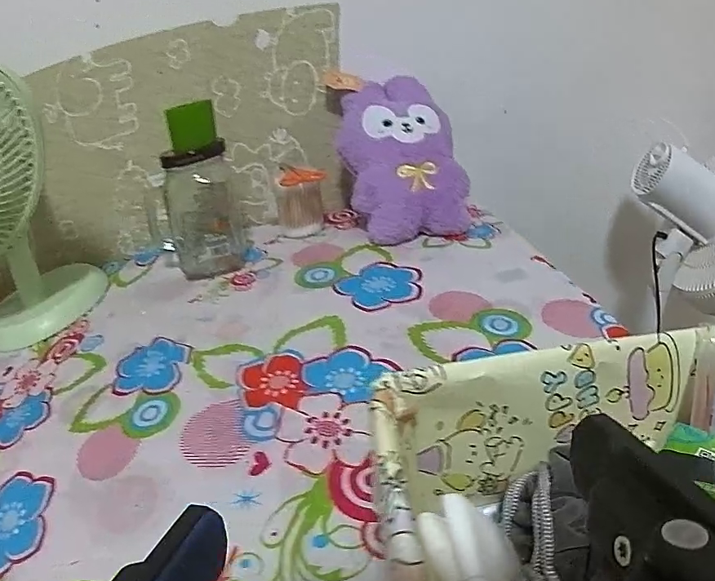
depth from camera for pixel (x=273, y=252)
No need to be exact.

Around 57 centimeters

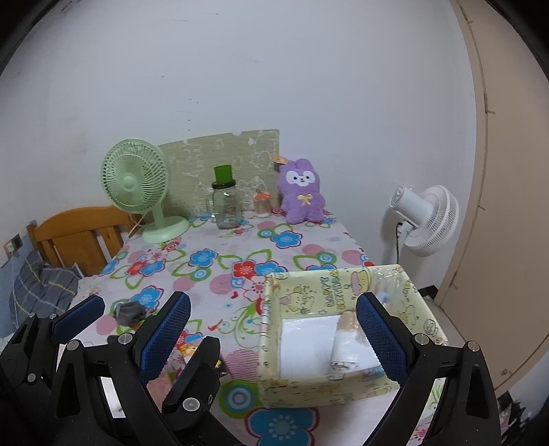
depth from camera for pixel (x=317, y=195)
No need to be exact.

Around 63 centimeters

